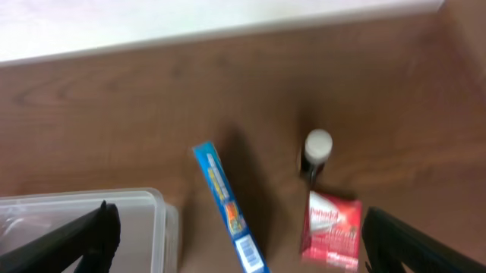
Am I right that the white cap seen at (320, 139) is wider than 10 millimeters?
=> yes
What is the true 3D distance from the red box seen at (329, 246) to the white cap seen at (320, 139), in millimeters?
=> Estimated: 140 millimeters.
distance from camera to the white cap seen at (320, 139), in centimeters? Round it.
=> Maybe 29 centimeters.
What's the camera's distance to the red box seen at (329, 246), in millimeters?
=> The red box seen at (329, 246) sits about 314 millimeters away.
